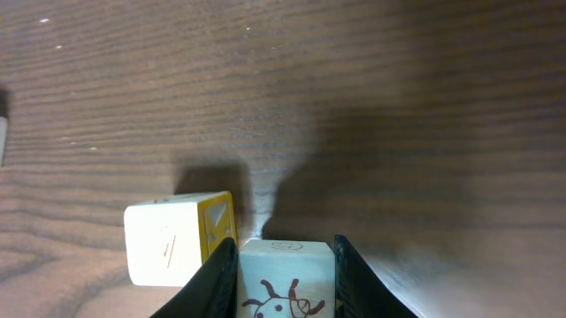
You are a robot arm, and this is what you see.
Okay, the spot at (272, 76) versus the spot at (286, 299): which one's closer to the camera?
spot at (286, 299)
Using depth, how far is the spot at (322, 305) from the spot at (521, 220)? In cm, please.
7.9
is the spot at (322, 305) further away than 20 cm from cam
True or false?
false
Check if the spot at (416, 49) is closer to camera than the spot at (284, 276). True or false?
false
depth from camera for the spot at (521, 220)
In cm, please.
10.1
